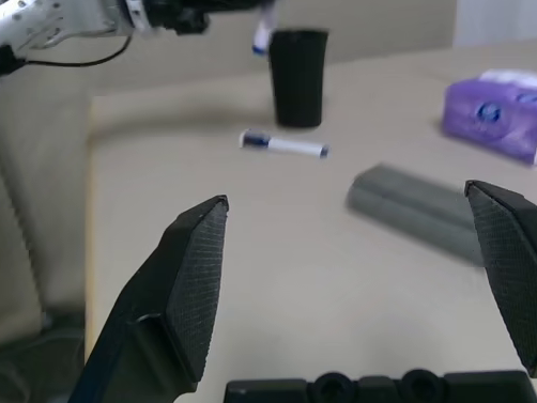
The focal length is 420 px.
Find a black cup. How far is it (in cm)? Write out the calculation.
Location: (296, 50)
Opposite edges: (272, 76), (322, 80)
Apparent size = √((322 - 272)² + (80 - 76)²) = 50 px
True size ≈ 6.2 cm
Distance from the camera = focal length · true size / apparent size = 420 · 6.2 / 50 = 52.1 cm
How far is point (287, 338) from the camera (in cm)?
25.1
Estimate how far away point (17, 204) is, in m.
1.083
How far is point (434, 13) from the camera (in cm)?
133.5
